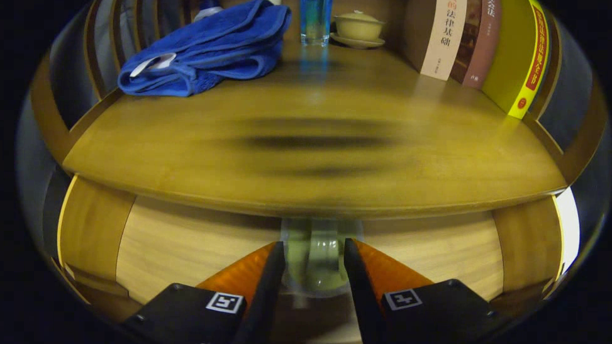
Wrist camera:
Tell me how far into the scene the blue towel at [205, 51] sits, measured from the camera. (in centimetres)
about 14.3 centimetres
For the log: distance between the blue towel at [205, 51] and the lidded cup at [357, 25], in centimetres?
about 24.8 centimetres
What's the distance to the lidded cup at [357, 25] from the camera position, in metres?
about 0.242 metres
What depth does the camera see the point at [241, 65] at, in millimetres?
about 168 millimetres
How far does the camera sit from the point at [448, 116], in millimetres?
about 150 millimetres
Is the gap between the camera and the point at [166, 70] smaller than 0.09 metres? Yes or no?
no
